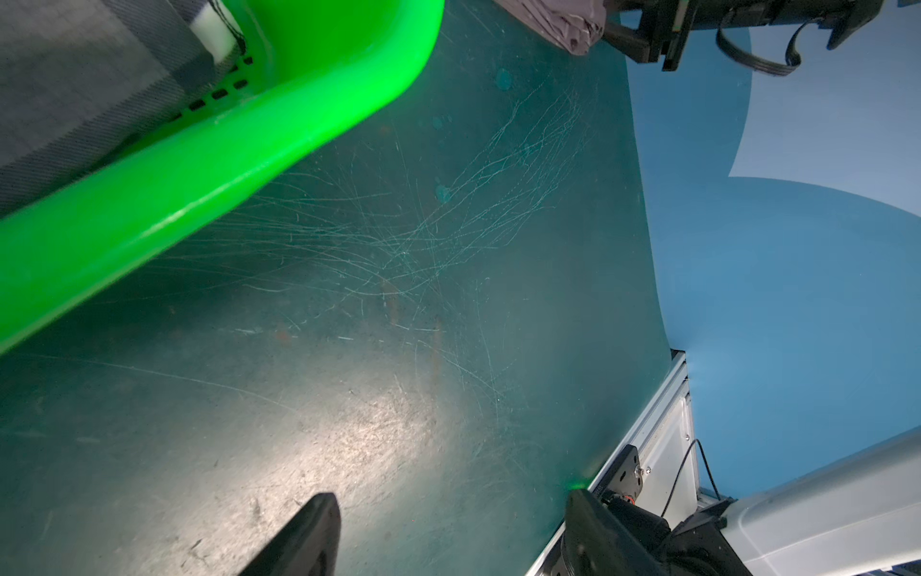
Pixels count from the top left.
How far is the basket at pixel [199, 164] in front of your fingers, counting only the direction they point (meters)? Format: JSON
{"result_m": 0.022}
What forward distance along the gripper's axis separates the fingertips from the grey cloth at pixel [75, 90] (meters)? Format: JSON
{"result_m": 0.066}
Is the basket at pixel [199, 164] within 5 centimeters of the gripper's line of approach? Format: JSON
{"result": false}
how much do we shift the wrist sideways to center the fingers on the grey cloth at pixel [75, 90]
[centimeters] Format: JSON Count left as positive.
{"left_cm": 13.0}
